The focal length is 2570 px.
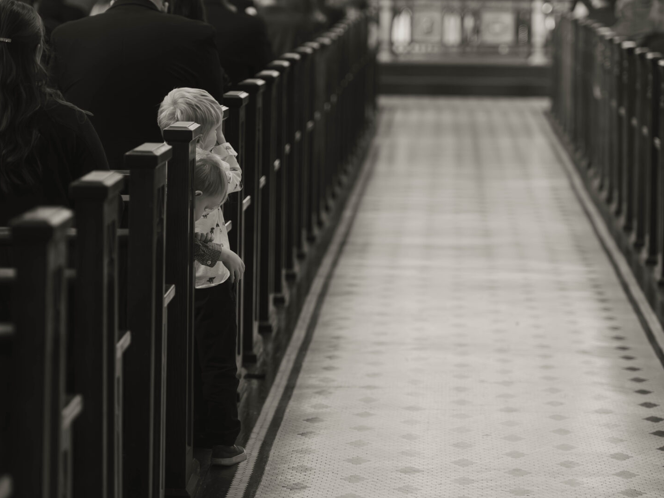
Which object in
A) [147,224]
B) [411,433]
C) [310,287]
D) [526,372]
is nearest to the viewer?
[147,224]

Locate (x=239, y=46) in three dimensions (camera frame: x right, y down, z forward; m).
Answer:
(-0.45, -1.00, 12.62)

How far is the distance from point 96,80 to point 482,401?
7.00 feet

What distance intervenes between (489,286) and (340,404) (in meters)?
4.64

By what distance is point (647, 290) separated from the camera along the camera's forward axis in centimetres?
1423

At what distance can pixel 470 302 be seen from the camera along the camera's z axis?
45.1ft

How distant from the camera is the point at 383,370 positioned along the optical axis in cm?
1105

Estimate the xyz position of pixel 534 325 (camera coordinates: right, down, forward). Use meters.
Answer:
(1.00, 0.38, 12.76)

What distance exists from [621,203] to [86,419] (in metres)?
13.8

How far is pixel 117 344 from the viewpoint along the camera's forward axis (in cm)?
584

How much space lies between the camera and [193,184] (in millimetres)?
7169

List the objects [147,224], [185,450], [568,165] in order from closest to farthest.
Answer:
[147,224], [185,450], [568,165]

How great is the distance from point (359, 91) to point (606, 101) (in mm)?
6819

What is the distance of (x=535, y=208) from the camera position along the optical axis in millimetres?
19904

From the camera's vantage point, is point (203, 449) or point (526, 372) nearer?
point (203, 449)

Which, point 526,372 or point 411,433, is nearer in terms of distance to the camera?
point 411,433

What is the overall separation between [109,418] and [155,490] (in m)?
1.36

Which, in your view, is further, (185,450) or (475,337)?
(475,337)

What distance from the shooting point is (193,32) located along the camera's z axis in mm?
9312

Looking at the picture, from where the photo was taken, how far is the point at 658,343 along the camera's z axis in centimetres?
1207

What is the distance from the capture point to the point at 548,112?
33657 millimetres

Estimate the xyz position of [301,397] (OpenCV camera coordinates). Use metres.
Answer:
(-0.12, 0.59, 10.23)

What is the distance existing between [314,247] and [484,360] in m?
5.37
